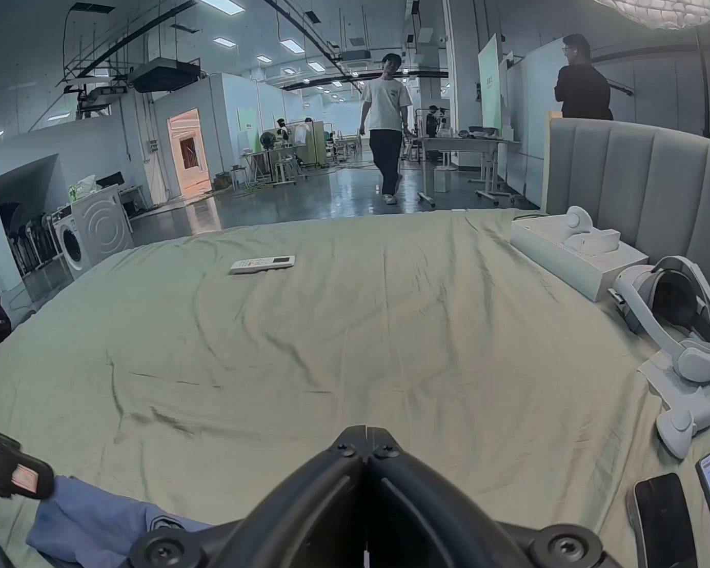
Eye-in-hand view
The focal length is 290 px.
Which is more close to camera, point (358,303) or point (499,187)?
Point (358,303), I think.
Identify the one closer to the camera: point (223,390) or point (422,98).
Point (223,390), it seems.
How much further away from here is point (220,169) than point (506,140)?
11.4 ft more distance.
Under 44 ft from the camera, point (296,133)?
yes
